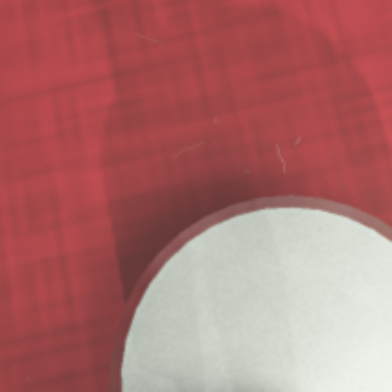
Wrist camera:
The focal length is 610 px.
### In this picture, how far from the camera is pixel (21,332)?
Depth: 185 millimeters.

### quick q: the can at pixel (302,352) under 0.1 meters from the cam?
no

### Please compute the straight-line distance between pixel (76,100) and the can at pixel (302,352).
That's roughly 111 millimeters.

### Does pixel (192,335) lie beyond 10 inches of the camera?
no

